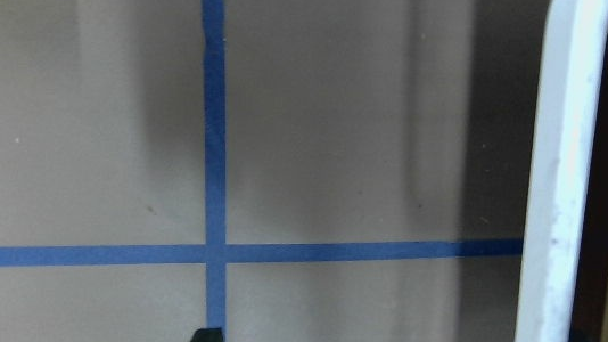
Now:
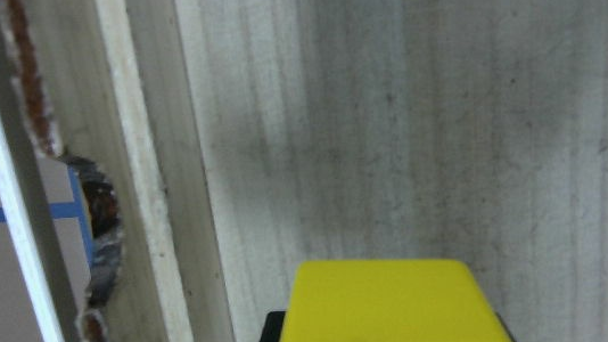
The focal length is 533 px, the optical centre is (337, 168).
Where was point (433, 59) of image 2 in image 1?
out of view
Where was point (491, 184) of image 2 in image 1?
out of view
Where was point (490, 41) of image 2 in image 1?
out of view
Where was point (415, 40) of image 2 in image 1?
out of view
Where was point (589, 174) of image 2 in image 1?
out of view
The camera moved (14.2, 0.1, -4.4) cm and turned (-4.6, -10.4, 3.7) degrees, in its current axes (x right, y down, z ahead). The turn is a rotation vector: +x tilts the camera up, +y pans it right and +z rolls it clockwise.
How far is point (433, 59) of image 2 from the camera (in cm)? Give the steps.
Match in image 1: out of view, so can't triangulate
Depth ≈ 18.0 cm
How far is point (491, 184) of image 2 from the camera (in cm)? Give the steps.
Match in image 1: out of view, so can't triangulate
Depth ≈ 19.3 cm
